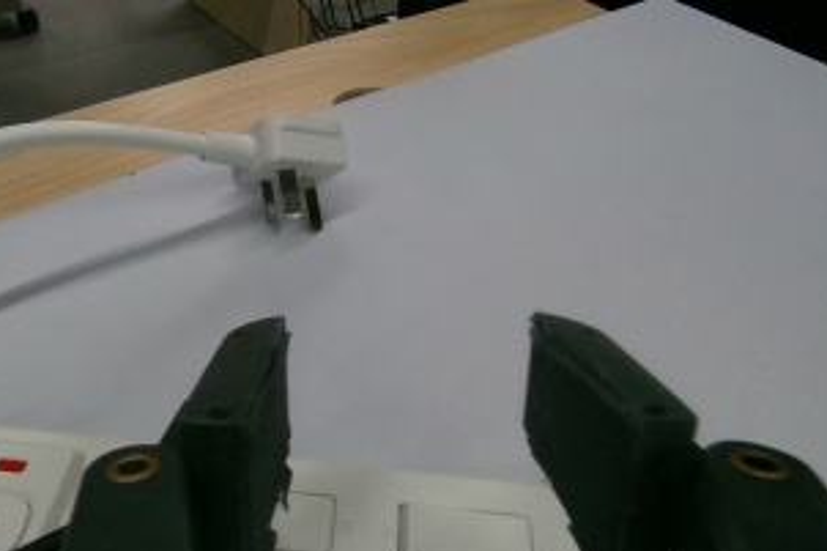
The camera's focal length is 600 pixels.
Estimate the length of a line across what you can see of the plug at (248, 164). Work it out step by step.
Actual span ≈ 4.8 cm
Edge pixels: (203, 158), (330, 176)
Span in the image = √((330 - 203)² + (176 - 158)²) = 128 px
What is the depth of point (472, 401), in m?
0.18
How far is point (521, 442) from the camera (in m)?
0.18
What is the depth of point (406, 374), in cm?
18.9
